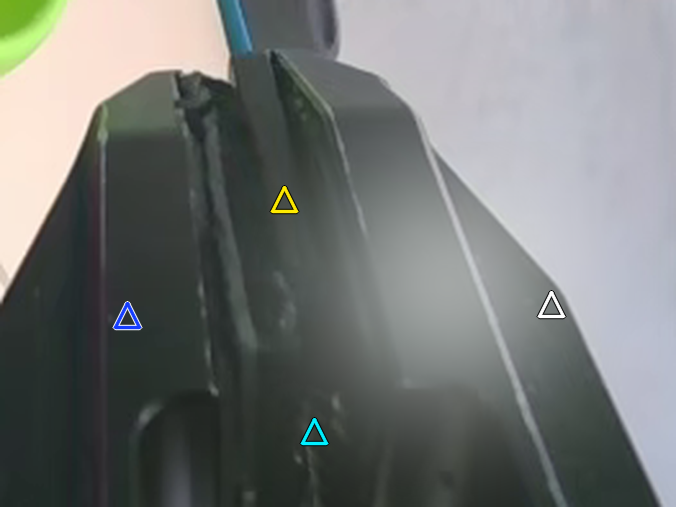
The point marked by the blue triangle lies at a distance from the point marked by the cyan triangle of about 15 millimetres.
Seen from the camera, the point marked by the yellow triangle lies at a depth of 72 millimetres.
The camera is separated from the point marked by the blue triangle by 61 millimetres.
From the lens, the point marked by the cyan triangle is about 67 millimetres away.
